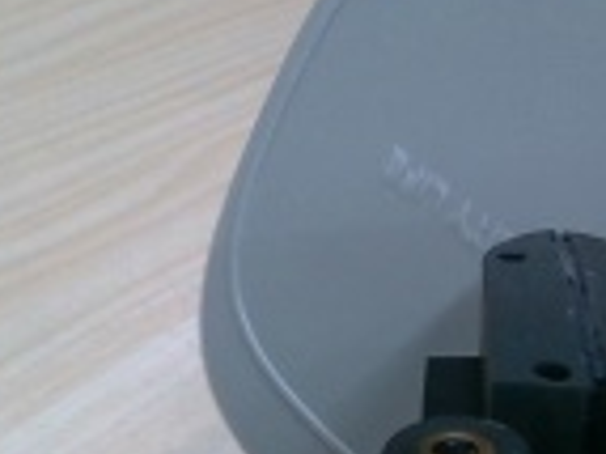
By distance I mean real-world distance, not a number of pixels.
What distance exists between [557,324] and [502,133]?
0.138 ft

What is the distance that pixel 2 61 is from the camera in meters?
0.361

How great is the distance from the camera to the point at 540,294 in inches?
3.88

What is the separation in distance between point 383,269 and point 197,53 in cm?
25.7

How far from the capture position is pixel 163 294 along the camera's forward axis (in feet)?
0.950

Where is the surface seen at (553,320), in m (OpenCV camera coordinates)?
(0.026, 0.010, 0.092)

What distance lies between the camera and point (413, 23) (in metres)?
0.132

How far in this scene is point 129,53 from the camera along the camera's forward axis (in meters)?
0.376

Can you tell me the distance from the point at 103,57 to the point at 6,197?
8.2 centimetres

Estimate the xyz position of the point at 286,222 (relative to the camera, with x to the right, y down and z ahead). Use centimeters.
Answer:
(-0.2, 0.0, 15.0)

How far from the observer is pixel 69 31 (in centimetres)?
38.0

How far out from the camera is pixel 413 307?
13.4 centimetres

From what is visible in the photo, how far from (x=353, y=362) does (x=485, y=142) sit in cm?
3.8

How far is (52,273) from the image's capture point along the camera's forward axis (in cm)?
29.1

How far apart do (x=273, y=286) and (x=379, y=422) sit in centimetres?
3.0

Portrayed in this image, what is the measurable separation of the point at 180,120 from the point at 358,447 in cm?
23.5

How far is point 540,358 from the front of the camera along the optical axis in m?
0.085

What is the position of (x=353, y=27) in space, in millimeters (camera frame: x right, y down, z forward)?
(8, -29, 137)
